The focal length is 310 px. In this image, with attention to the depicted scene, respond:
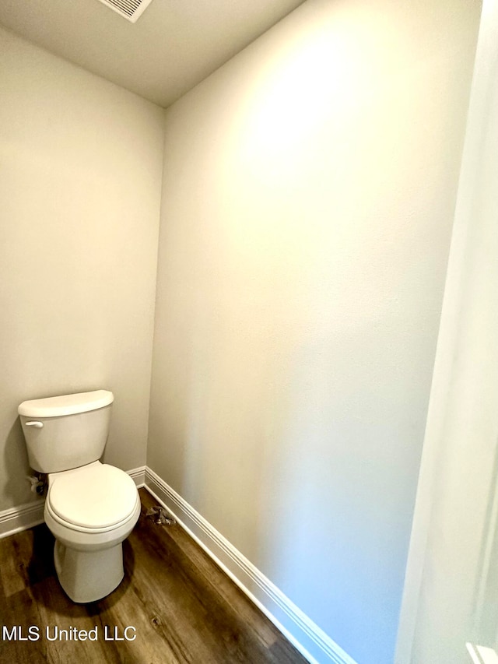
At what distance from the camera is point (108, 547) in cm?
123

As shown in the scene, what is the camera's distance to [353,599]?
1.04 m

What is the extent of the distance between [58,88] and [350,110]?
1424 mm

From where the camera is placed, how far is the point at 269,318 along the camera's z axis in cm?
128

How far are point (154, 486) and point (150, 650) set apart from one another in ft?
3.03

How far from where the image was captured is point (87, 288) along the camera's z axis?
1711 millimetres

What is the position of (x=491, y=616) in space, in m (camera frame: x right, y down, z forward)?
(0.33, 0.39, 0.42)

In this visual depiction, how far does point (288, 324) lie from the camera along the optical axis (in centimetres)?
121

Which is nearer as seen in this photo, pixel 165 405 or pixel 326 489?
pixel 326 489

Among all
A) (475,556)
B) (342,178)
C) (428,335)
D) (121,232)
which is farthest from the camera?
(121,232)

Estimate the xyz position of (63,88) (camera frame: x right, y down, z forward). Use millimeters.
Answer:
(-905, -1188, 1522)

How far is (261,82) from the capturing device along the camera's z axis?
4.24 ft

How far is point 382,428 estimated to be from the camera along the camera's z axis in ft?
3.15

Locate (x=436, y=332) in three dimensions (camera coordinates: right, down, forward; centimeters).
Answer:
(51, 0, 85)

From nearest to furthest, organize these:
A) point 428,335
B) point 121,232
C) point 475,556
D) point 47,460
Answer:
point 475,556 < point 428,335 < point 47,460 < point 121,232

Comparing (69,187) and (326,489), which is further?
(69,187)

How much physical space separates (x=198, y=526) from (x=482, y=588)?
4.99 feet

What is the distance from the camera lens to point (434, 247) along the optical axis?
2.78 feet

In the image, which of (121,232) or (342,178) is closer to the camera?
(342,178)

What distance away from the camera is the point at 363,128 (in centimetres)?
98

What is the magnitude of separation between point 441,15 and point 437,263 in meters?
0.66

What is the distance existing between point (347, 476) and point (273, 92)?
4.82ft

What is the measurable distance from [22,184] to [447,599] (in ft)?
6.60
